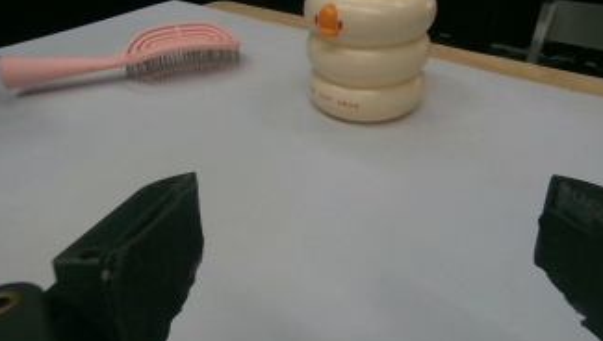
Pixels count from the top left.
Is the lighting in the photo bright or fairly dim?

Fairly dim

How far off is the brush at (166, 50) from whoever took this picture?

40.6 cm

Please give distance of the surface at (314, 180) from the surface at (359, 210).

4.1 cm

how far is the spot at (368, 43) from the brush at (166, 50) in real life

21.7 cm

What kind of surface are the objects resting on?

They are resting on a flat, plain, whitish-grey surface.

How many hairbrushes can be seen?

One

